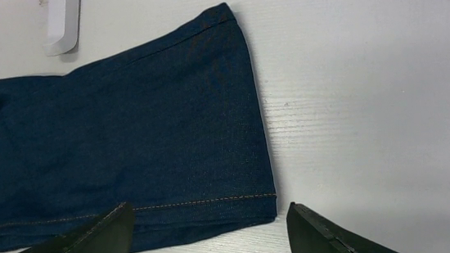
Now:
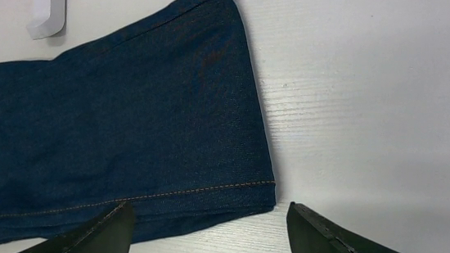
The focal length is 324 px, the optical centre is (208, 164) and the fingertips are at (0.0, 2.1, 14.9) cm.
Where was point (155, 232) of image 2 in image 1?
[162, 241]
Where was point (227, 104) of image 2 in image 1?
[232, 121]
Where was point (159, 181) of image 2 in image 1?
[167, 192]
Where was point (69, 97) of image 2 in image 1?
[81, 111]
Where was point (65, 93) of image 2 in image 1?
[77, 108]
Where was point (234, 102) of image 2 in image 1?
[238, 119]
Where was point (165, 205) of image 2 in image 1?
[172, 216]
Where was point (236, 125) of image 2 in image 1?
[241, 141]
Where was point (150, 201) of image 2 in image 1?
[157, 212]
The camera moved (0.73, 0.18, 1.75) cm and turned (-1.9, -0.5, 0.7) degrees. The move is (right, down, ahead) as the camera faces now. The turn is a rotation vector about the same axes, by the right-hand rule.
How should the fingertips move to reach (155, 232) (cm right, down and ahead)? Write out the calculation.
In image 1: (162, 241)
Lens distortion: small, but the shift is too small to rely on once the turn is undone
Depth ≈ 30.8 cm
Right of the camera = (x − centre x) × depth / focal length = (155 − 208) × 30.8 / 324 = -5.0 cm
Down from the camera = (y − centre y) × depth / focal length = (232 − 164) × 30.8 / 324 = 6.5 cm
Offset = (right, down, depth) − fingertips = (-5.0, 6.5, 30.8) − (0.0, 2.1, 14.9) = (-5.0, 4.4, 15.9) cm
Between the fingers? no
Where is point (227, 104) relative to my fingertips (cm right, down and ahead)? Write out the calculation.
In image 1: (232, 121)
Lens distortion: small
Corrected for the turn = (232, 121) rotated by (1.9, 0.5, -0.7) degrees = (234, 110)
Shift in x = 234 − 227 = 7 px, too small to triangulate
Depth ≈ 27.8 cm
Right of the camera = (x − centre x) × depth / focal length = (227 − 208) × 27.8 / 324 = 1.6 cm
Down from the camera = (y − centre y) × depth / focal length = (104 − 164) × 27.8 / 324 = -5.1 cm
Offset = (right, down, depth) − fingertips = (1.6, -5.1, 27.8) − (0.0, 2.1, 14.9) = (1.6, -7.2, 12.9) cm
Between the fingers? no
